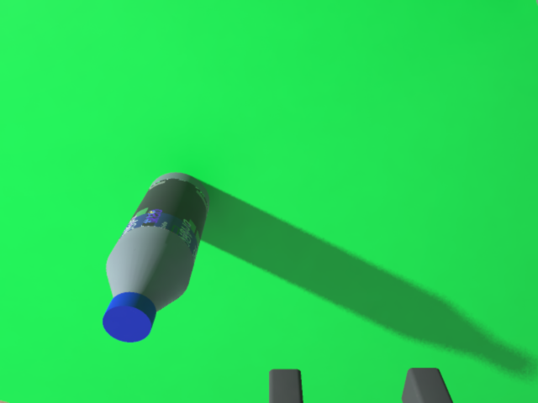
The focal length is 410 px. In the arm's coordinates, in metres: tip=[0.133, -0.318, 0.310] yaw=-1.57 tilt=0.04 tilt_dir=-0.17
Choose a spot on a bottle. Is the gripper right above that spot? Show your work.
Bottle: at (155, 254)
Where the gripper would land: (291, 111)
Gap right in the image ≈ -0.100 m
Gap up in the image ≈ -0.065 m
Image right, in the arm's axes = (cos(yaw), sin(yaw)) = (cos(-1.57), sin(-1.57)) = (0.001, -1.000)
Image up, in the arm's axes = (-sin(yaw), cos(yaw)) = (1.000, 0.001)
Move = gap right · image right + gap up · image up = -0.100 · (0.001, -1.000) + (-0.065) · (1.000, 0.001) = (-0.065, 0.100) m
Goal = tip + move = (0.133, -0.318) + (-0.065, 0.100) = (0.068, -0.218) m
Distance to move = √((-0.065)² + 0.100²) = 0.119 m
Lined up (within 0.02 m)? 0.119 ≥ 0.02, so no
